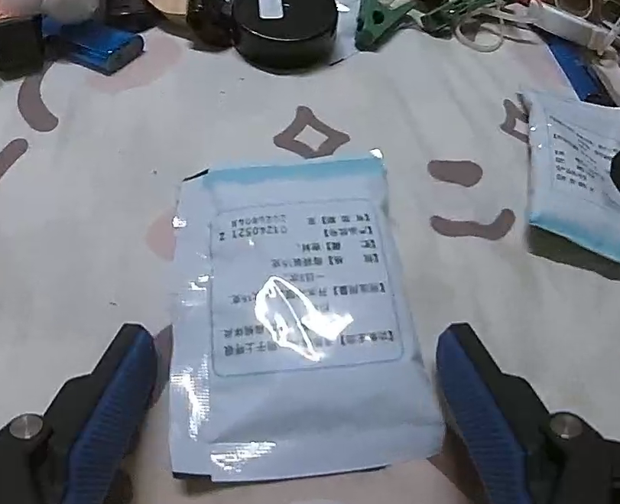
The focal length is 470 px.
Guess how far the surface at 265,369 is from the lens.

4.6 inches.

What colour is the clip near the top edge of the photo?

The clip is green.

need distance the surface at 265,369 to the black round tin near 286,21

Just about 5.8 inches.

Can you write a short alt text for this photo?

A printed sachet lies on a patterned cloth between two gripper fingers, with assorted small items behind it.

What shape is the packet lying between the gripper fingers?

The packet is roughly rectangular.

How far off is the flat pale-blue sachet near 297,313 from whoever took this picture?

The depth is 4.9 inches.

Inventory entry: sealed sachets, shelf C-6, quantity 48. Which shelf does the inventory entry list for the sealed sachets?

The entry lists shelf C-6.

How much distance separates the camera from the black round tin near 286,21?

Estimated at 7.3 inches.

